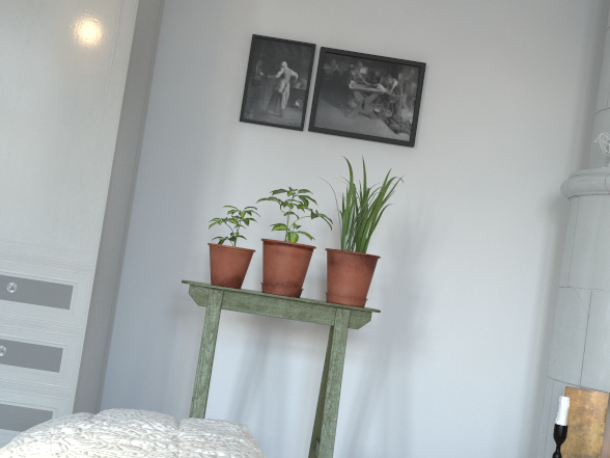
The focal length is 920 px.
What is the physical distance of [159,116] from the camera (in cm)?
353

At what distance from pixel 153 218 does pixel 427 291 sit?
1.10 meters

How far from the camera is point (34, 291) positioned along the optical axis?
2.75m

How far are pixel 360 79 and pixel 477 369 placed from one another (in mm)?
1208

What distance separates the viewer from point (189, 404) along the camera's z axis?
3.51 m

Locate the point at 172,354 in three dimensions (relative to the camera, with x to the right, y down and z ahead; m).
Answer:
(-0.51, 0.48, 3.51)

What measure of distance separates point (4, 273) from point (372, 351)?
1.46 meters

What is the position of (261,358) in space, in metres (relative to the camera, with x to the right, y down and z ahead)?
(-0.17, 0.50, 3.53)

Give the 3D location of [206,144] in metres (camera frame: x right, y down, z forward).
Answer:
(-0.38, -0.33, 3.54)

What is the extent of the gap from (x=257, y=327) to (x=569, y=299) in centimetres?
115

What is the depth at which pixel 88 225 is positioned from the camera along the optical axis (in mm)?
2767

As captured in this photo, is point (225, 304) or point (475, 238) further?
point (475, 238)

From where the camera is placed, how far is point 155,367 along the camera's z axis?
3.50 m

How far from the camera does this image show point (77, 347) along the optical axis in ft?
9.02

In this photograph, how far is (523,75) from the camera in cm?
364

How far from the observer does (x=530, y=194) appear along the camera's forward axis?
3.62 m

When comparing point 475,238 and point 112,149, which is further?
point 475,238

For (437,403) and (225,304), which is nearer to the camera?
(225,304)

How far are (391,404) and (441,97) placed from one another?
121 cm

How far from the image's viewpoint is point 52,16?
2.79 metres

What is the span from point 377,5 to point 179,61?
80 centimetres

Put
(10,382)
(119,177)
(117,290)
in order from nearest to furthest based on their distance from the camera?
1. (10,382)
2. (119,177)
3. (117,290)

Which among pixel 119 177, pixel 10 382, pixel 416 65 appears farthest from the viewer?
pixel 416 65
